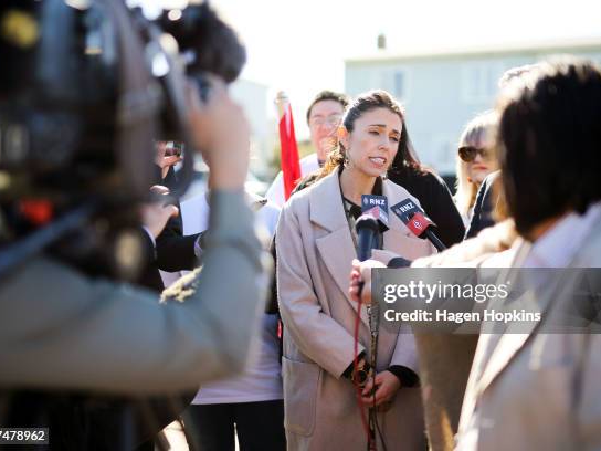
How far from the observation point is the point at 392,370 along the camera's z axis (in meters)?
3.47

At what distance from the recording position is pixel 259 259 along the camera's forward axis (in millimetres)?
1401

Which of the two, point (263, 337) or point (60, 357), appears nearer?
point (60, 357)

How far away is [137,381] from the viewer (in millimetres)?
1241

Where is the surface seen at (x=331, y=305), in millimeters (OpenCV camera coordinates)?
(161, 409, 3609)

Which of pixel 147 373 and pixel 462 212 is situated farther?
pixel 462 212

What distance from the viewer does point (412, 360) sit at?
11.5 feet

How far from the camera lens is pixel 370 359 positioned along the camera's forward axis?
11.5ft

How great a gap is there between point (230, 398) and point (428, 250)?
4.48 ft

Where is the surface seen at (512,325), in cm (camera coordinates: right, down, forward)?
(54, 25, 179)

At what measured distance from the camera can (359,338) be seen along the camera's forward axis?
11.7 ft

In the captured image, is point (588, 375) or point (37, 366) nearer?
point (37, 366)

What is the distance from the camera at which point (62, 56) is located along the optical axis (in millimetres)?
1168

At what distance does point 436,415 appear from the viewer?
2285 millimetres

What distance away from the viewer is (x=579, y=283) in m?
1.66

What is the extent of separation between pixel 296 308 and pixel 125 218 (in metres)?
2.35

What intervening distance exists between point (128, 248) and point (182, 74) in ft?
1.15

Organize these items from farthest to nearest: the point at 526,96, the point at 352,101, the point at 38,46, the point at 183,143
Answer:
the point at 352,101 > the point at 526,96 > the point at 183,143 > the point at 38,46

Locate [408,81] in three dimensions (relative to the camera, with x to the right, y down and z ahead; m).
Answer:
(5.13, -6.86, 33.62)

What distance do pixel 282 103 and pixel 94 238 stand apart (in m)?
4.52

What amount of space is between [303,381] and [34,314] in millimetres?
2581

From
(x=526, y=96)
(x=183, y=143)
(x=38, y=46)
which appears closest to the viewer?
(x=38, y=46)

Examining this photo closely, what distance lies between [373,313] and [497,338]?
5.63 feet
